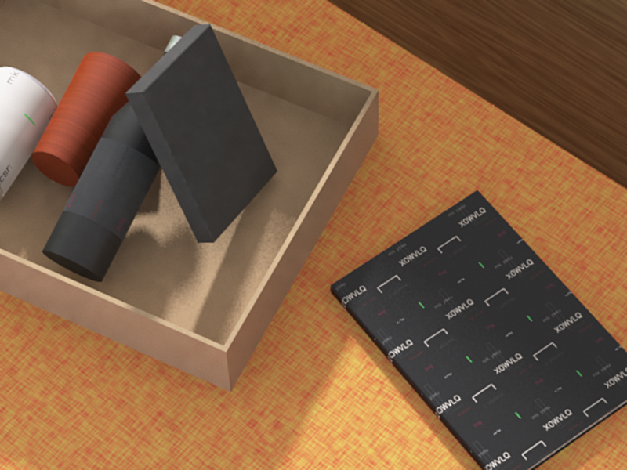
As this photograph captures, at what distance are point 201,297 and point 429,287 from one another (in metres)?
0.21

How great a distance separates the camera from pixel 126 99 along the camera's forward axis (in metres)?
2.04

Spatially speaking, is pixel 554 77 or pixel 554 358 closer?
pixel 554 358

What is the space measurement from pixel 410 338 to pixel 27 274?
1.123ft

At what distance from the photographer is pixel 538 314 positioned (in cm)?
196.1

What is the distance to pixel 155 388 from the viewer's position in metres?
1.95

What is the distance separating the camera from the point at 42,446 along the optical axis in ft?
6.29

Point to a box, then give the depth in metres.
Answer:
(202, 132), 1.959 metres

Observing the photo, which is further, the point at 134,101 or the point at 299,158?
the point at 299,158

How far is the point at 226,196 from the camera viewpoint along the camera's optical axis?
198.3 cm

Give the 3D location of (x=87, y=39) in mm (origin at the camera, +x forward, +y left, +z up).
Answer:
(2137, 219, 189)

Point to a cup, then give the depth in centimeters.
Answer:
(83,117), 201.4 centimeters

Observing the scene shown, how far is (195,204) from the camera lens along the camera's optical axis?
195.1 cm

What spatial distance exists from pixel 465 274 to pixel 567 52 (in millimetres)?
440

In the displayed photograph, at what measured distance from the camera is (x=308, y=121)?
2.08 meters

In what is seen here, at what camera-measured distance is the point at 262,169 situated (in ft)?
6.64

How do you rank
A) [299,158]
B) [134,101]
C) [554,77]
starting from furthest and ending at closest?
[554,77] > [299,158] > [134,101]

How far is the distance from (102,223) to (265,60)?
0.23 meters

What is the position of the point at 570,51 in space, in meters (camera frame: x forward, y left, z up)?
(2.330, -0.272, 0.194)
